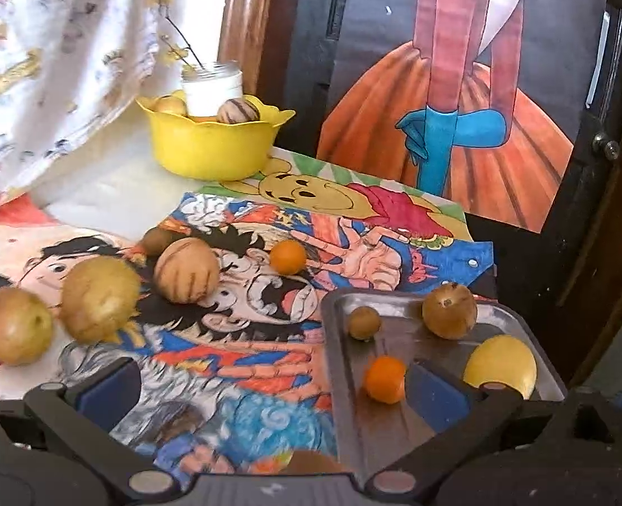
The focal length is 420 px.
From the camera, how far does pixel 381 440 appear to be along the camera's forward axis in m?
0.243

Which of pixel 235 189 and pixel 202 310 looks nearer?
pixel 202 310

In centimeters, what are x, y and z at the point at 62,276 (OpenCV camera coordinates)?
(-21.4, 2.0, 31.4)

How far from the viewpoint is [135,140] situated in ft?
1.878

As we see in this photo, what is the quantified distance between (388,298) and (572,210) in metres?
0.810

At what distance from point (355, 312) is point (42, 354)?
9.21 inches

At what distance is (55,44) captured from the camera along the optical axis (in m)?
0.304

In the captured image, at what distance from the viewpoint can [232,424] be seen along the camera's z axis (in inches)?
8.98

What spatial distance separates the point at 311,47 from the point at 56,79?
1.969 ft

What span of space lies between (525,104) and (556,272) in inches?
17.74

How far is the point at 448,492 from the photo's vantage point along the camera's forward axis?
0.181 feet

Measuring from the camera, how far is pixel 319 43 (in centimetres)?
80.6

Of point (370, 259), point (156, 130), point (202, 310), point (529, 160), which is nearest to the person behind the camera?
point (202, 310)

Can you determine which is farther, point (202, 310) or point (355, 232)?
point (355, 232)

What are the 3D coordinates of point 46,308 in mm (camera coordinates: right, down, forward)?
(-164, 34, 220)

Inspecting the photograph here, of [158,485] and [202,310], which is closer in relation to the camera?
[158,485]

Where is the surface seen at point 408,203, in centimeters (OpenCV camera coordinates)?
(15.2, -7.6, 63.4)

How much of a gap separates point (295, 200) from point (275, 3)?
37.9 cm

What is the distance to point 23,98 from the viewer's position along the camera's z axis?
0.945 ft

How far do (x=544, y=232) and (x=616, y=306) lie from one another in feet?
0.932

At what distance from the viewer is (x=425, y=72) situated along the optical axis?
0.806 metres

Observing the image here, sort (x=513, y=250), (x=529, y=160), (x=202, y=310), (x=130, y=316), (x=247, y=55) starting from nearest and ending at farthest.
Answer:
(x=130, y=316)
(x=202, y=310)
(x=247, y=55)
(x=529, y=160)
(x=513, y=250)

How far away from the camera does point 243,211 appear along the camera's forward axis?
471 mm
